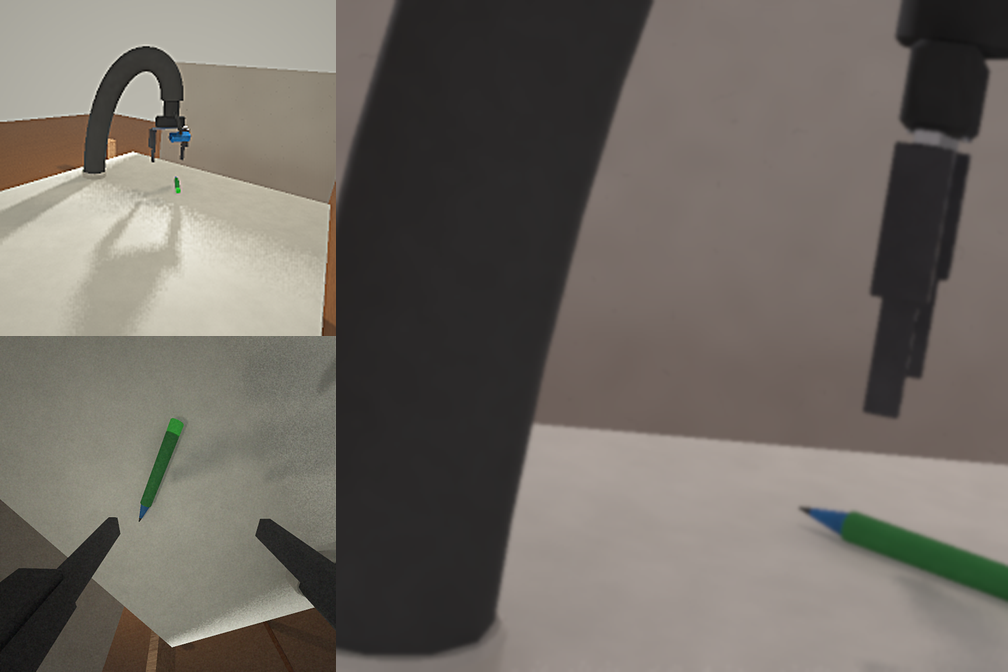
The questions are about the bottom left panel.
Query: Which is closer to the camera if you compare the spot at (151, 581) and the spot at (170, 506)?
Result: spot at (170, 506)
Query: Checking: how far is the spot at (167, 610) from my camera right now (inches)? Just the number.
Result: 11.2
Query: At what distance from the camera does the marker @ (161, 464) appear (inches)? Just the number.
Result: 6.2
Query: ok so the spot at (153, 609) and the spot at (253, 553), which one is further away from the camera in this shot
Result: spot at (153, 609)
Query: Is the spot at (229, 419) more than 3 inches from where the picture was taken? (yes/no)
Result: Yes.
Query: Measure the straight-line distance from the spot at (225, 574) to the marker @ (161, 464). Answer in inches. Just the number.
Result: 9.0
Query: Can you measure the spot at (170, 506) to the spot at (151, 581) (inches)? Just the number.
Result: 6.6
